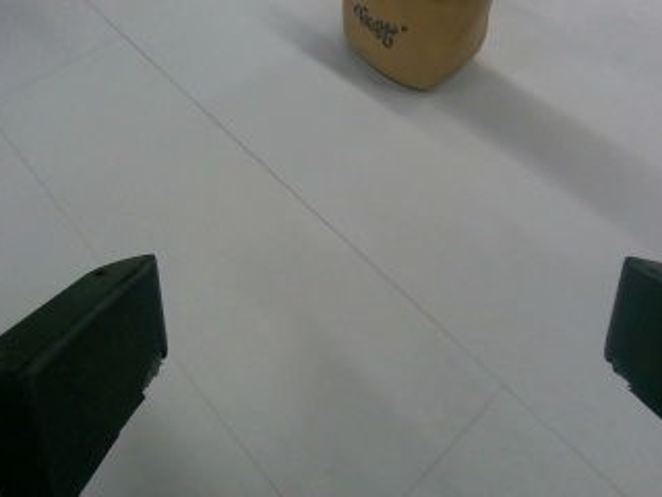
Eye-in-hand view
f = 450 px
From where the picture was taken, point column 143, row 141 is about 25 centimeters away.
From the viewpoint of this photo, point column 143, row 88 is 27 centimeters away.
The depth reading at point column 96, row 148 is 25 centimeters.
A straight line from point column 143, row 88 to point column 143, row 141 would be 4 centimeters long.
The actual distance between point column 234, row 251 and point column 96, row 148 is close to 11 centimeters.
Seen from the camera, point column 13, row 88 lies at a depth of 27 centimeters.
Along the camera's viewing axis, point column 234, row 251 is 22 centimeters out.
